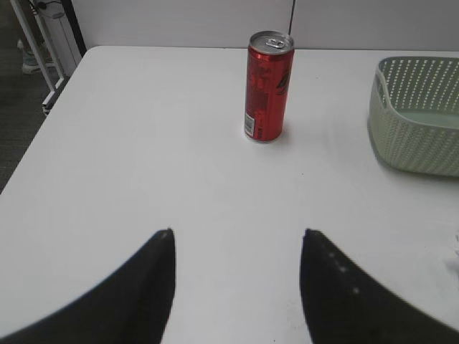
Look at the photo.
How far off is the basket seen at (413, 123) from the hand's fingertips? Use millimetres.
371
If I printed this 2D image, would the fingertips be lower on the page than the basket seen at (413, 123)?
yes
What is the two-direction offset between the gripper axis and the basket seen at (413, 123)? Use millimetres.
right: 209 / down: 30
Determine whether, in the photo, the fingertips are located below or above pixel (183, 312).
above
